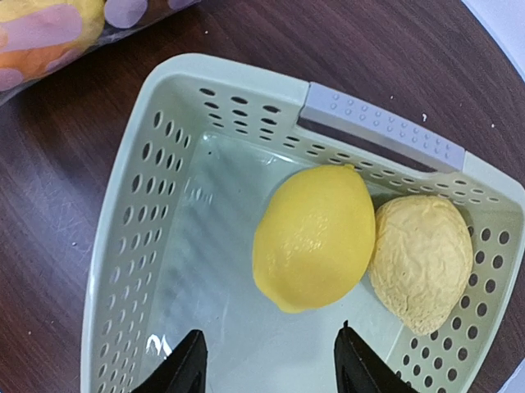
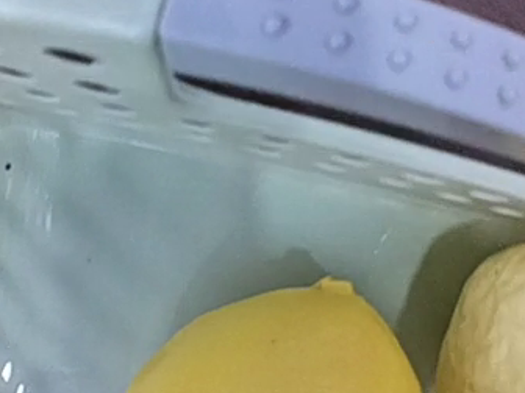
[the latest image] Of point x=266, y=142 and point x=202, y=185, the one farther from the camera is point x=202, y=185.
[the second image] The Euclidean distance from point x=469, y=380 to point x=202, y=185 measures 7.6 cm.
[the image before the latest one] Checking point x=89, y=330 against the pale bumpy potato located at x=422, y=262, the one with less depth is point x=89, y=330.
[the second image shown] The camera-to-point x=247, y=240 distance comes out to 13.0 cm.
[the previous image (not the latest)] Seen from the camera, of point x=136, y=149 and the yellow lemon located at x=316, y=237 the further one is the yellow lemon located at x=316, y=237.
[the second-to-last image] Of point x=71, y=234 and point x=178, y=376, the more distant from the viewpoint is point x=71, y=234.
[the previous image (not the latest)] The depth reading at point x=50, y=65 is 11.9 cm.
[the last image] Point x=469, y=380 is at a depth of 9.2 cm.
